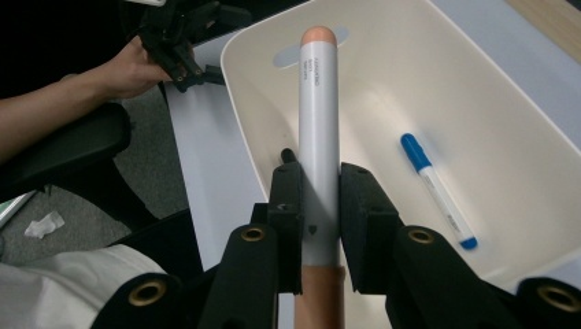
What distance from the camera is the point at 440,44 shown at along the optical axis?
249 mm

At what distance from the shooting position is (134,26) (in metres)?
0.34

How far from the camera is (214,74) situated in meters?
0.34

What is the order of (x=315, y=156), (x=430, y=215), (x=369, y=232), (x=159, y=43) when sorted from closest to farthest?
(x=369, y=232) < (x=315, y=156) < (x=430, y=215) < (x=159, y=43)

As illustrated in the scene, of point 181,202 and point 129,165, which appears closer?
point 181,202

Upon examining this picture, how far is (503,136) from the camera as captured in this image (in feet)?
0.73

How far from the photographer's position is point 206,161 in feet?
1.27

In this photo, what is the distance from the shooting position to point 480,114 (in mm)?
238

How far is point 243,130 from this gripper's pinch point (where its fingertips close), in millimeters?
119

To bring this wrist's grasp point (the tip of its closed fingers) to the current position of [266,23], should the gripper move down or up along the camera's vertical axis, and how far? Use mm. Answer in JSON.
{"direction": "up", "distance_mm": 132}

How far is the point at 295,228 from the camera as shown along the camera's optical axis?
0.07 metres

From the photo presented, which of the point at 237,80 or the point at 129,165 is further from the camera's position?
the point at 129,165

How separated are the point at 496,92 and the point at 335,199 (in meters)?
0.19

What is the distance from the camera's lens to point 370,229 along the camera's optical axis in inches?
2.80

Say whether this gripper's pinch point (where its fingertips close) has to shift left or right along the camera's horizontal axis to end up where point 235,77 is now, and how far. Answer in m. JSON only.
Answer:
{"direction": "left", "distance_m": 0.060}

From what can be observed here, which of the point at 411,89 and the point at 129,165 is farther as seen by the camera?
the point at 129,165

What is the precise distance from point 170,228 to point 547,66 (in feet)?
1.91

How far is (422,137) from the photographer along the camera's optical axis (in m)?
0.33

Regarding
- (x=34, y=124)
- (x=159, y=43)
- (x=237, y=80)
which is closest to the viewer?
(x=237, y=80)

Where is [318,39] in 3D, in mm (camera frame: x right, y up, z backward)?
(11, 47, -112)

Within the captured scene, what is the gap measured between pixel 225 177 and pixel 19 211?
135.9cm

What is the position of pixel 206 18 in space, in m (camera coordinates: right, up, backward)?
(-0.107, 0.185, -0.376)

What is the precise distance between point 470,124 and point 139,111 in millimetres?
1418

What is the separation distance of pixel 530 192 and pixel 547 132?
0.172 feet

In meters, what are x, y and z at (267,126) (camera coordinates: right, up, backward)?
(-0.027, 0.044, -0.350)

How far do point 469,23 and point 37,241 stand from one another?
1523mm

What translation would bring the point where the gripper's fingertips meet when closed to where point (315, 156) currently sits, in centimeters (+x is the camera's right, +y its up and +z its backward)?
(-0.1, 0.9, 1.6)
